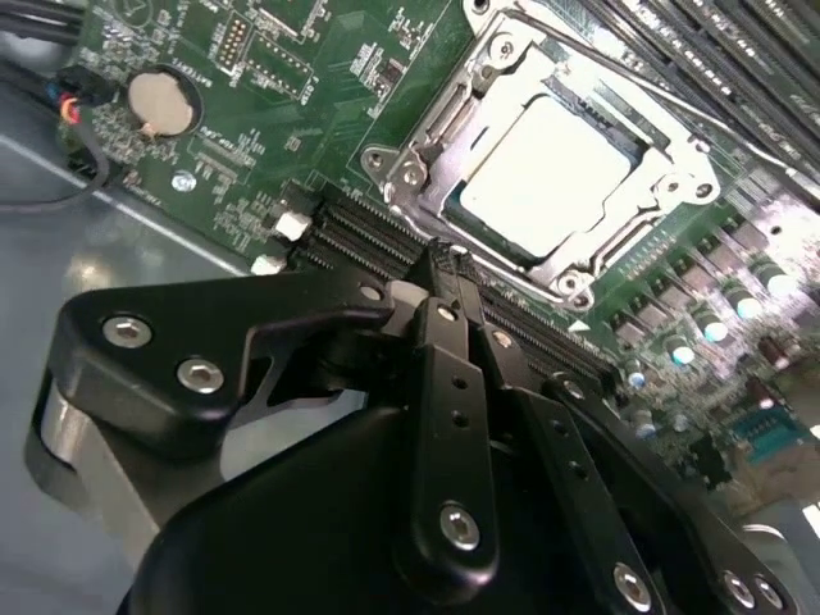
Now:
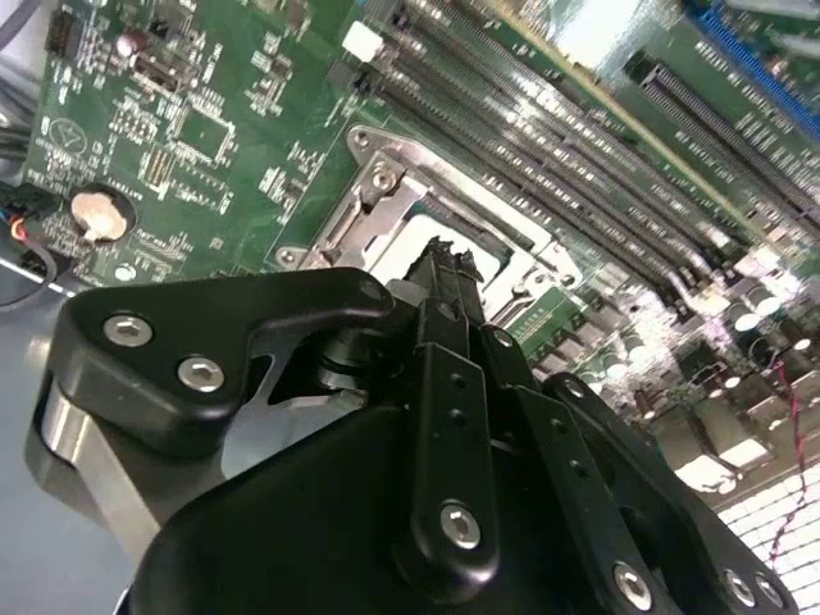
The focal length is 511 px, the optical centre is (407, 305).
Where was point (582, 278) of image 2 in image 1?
[720, 190]
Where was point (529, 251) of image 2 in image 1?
[664, 151]
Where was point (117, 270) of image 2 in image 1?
[174, 179]
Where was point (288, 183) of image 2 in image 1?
[386, 64]
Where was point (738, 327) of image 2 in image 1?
out of view
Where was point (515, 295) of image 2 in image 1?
[640, 210]
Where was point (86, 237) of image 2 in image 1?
[144, 130]
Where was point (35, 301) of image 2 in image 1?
[79, 205]
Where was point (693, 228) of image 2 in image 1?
out of view
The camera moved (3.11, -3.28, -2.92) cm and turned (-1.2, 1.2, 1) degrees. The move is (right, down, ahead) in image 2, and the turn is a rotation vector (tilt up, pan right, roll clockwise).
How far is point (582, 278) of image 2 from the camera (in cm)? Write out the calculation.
Same point in image 1: (720, 190)
Lens distortion: small
With the camera's turn undone = (720, 190) rotated by (1.2, -1.2, -1) degrees = (705, 175)
Disparity in x = 705 - 582 = 123 px
Pixels from centre = 705 - 407 = 298 px
Depth = (focal length · move right - pixels from centre · move ahead) / disparity = (511 · 3.11 - 298 · (-2.92)) / 123 = (1589.21 - (-870.16)) / 123 = 2459.37 / 123 = 20.0 cm
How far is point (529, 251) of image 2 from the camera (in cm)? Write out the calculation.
Same point in image 1: (664, 151)
Lens distortion: small
With the camera's turn undone = (664, 151) rotated by (1.2, -1.2, -1) degrees = (650, 137)
Disparity in x = 650 - 529 = 121 px
Pixels from centre = 650 - 407 = 243 px
Depth = (focal length · move right - pixels from centre · move ahead) / disparity = (511 · 3.11 - 243 · (-2.92)) / 121 = (1589.21 - (-709.56)) / 121 = 2298.77 / 121 = 19.0 cm
